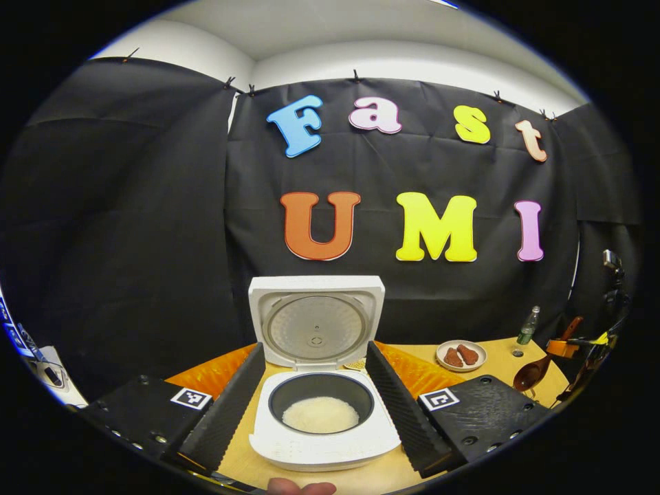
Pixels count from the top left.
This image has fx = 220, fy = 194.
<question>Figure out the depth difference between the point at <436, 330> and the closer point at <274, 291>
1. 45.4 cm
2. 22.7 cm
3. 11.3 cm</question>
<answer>1.</answer>
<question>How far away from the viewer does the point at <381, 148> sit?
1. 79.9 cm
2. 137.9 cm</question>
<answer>1.</answer>
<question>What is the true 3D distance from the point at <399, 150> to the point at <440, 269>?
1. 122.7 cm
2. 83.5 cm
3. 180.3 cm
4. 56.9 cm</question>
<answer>4.</answer>
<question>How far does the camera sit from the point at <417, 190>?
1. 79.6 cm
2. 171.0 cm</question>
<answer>1.</answer>
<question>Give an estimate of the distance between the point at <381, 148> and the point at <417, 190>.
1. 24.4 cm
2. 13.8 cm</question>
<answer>1.</answer>
